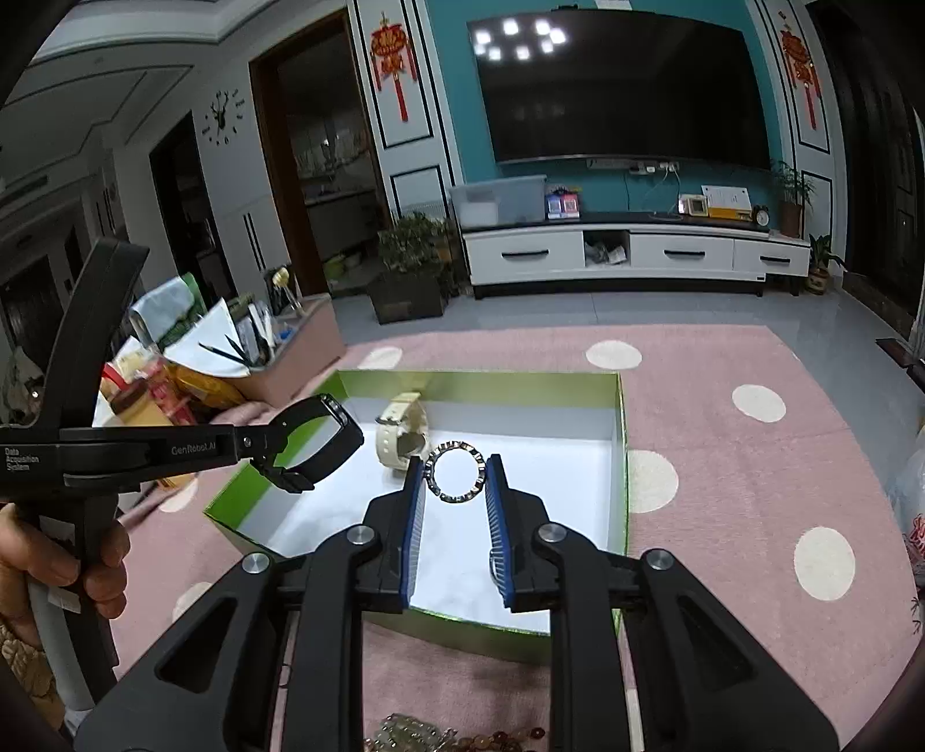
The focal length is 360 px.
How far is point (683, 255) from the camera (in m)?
1.456
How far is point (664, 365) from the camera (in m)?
0.377
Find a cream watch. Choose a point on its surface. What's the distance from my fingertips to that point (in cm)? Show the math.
Where the fingertips would meet: pixel (460, 474), depth ≈ 12.9 cm
Cream watch: pixel (403, 421), depth ≈ 29.3 cm
Ahead = object depth - fingertip depth = 29.3 - 12.9 = 16.4 cm
Right of the fingertips ≈ -4.6 cm
Down from the fingertips ≈ 0.1 cm
Distance = √(ahead² + right² + down²) = √(16.4² + (-4.6)² + 0.1²) = 17.0 cm
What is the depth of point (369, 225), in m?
3.596
